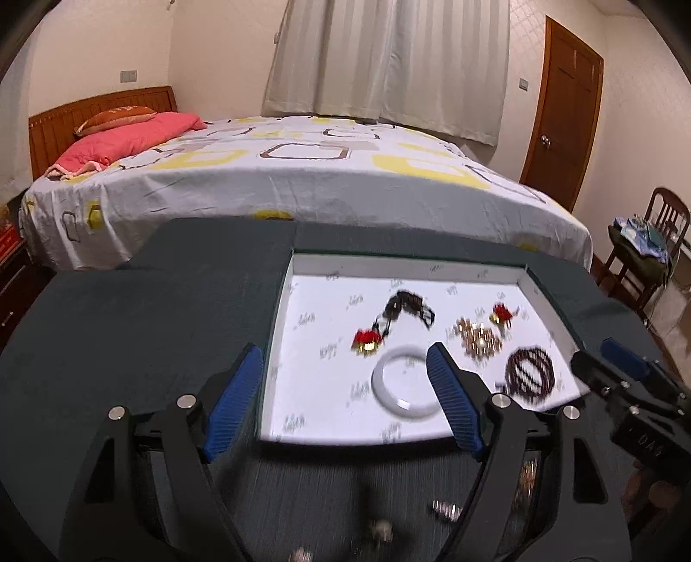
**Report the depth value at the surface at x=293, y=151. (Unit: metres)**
roughly 0.616 meters

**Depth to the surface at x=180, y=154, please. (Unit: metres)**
roughly 0.618 meters

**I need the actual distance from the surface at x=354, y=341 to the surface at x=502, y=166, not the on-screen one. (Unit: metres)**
roughly 2.182 meters

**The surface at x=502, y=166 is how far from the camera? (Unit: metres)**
roughly 1.734 meters

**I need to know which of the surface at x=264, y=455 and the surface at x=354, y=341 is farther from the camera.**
the surface at x=354, y=341

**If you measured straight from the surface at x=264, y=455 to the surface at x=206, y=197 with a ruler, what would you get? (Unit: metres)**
roughly 0.497 meters

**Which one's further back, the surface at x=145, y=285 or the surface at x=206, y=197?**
the surface at x=206, y=197

